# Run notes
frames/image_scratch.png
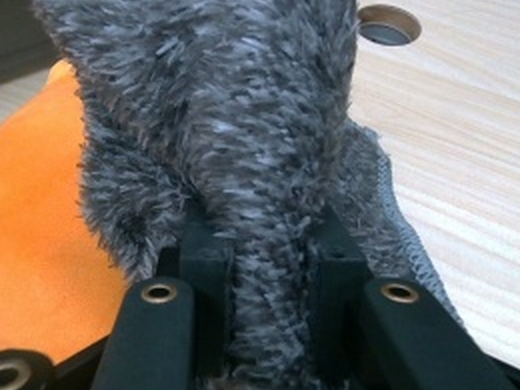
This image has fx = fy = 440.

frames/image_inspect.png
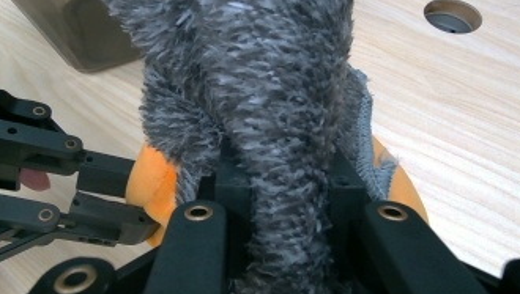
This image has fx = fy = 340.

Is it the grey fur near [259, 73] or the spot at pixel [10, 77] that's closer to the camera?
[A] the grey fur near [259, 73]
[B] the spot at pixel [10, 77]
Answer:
A
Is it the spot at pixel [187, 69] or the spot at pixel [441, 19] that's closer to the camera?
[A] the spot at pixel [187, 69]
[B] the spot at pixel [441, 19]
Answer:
A
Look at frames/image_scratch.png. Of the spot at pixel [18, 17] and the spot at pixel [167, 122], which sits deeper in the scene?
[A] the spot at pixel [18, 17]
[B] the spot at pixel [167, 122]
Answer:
A
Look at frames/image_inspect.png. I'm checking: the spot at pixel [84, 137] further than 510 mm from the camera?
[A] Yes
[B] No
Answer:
B
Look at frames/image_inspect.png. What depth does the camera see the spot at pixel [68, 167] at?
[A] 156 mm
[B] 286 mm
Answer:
A
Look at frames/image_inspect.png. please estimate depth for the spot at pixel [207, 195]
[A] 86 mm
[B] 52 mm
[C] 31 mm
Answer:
A
